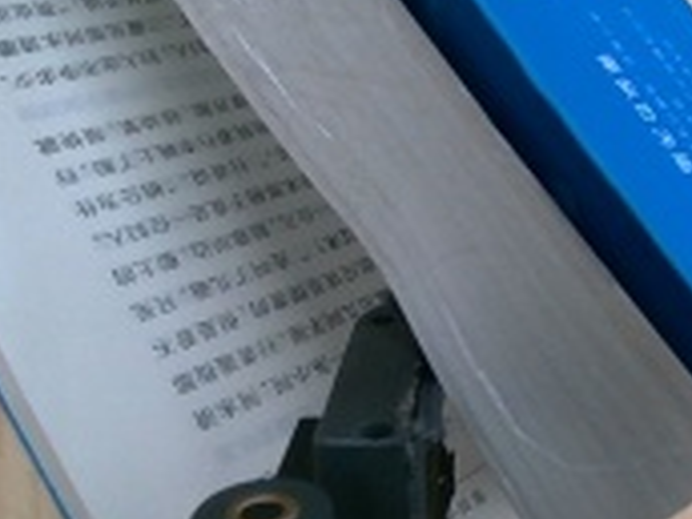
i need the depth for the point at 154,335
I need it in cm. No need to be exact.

That's 16 cm.

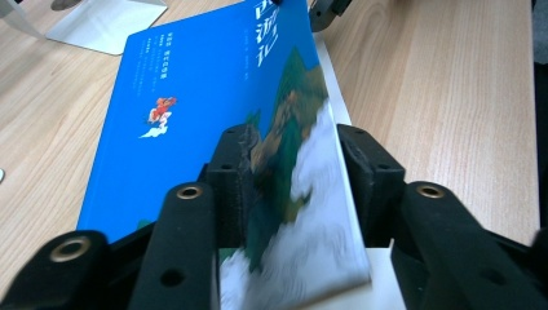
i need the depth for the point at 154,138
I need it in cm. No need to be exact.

That's 18 cm.

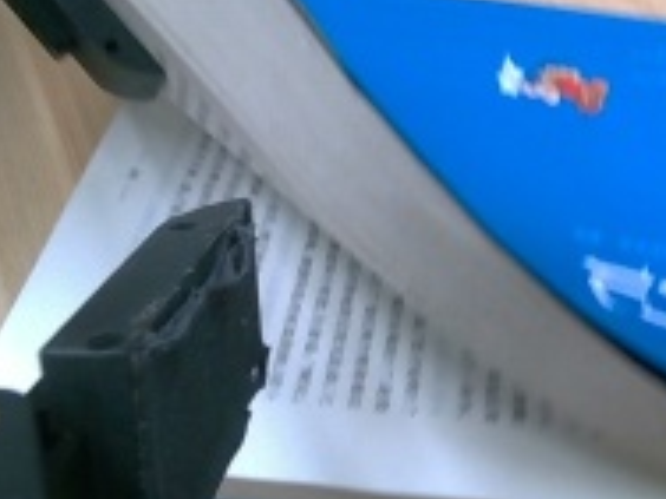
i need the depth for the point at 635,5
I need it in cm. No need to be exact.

That's 30 cm.

